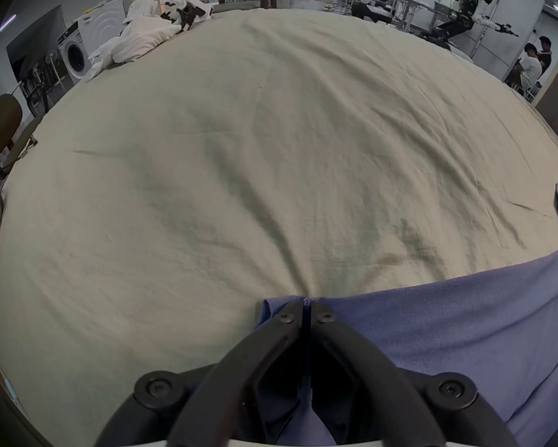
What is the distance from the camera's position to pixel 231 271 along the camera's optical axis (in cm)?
10.5

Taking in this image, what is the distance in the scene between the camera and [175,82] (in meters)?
0.198

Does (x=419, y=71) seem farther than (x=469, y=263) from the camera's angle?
Yes

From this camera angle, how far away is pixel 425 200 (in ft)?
0.392

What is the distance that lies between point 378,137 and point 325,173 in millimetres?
64

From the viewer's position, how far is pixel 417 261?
0.105 meters

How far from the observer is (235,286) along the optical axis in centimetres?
10.2

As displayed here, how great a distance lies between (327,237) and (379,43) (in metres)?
0.448

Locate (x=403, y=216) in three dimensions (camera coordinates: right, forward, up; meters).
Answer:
(0.078, 0.115, 0.004)

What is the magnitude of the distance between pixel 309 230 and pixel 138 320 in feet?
0.370

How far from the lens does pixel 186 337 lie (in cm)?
9.2

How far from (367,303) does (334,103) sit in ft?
0.548

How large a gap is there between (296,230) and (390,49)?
0.427 meters

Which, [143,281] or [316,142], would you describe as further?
[316,142]

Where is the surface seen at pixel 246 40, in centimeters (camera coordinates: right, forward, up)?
(-6.9, 25.9, 31.0)

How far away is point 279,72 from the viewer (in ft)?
0.631

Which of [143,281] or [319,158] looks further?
[319,158]

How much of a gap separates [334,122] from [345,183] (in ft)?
0.207

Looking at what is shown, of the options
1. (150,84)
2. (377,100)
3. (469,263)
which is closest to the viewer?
(469,263)

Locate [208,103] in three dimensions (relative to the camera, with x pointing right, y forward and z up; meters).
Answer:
(-0.070, 0.168, 0.112)

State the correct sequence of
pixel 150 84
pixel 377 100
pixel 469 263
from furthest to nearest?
pixel 150 84 → pixel 377 100 → pixel 469 263

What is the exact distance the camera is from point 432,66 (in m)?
0.253

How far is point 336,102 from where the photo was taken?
16.4 centimetres
